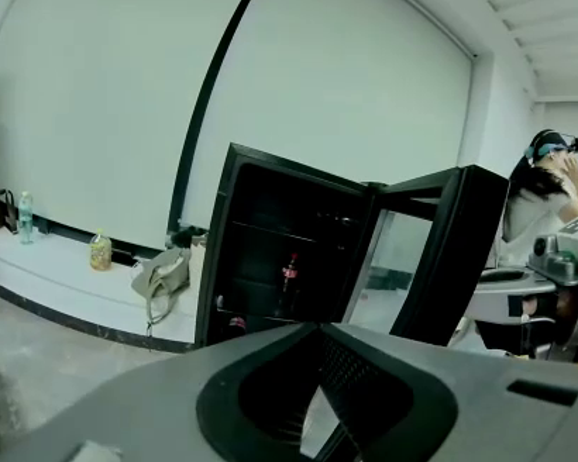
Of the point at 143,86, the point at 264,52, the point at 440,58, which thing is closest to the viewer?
the point at 143,86

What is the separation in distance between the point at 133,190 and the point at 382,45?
1.648m

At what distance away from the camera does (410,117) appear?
1.147m

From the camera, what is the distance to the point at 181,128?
35.85 inches

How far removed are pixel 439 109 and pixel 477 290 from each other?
65.66 inches

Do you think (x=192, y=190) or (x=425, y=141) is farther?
(x=425, y=141)

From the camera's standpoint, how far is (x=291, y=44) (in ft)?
2.995

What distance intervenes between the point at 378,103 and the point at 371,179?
47.9 centimetres

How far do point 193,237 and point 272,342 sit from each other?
3.465 ft

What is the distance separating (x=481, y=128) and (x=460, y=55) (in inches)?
26.98

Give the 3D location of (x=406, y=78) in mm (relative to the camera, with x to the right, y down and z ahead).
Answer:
(744, -1013, 1065)

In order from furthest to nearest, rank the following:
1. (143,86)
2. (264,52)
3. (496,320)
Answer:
(264,52)
(143,86)
(496,320)

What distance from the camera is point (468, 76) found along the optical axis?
1.132 m

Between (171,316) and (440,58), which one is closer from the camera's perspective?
(171,316)

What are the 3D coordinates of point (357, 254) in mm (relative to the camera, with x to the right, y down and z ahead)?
(158, 56, 477)

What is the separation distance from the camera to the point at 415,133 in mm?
1182

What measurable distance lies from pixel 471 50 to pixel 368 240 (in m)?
2.109

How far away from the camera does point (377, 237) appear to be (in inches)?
18.52

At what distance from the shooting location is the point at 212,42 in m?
0.814

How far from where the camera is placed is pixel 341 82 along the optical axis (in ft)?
3.343

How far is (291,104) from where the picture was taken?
1.013 m

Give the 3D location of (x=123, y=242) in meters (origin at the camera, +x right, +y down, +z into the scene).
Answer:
(-0.887, 0.070, 1.016)
